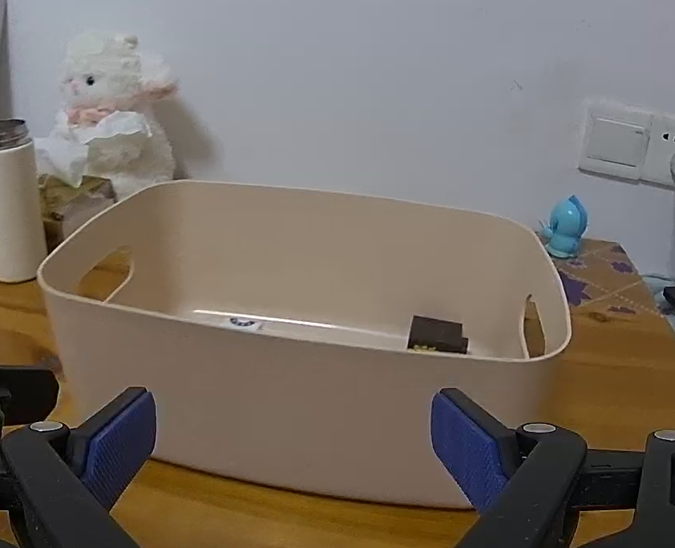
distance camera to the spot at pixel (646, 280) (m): 0.74
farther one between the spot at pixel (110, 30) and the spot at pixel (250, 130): spot at pixel (250, 130)
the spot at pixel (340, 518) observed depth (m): 0.32
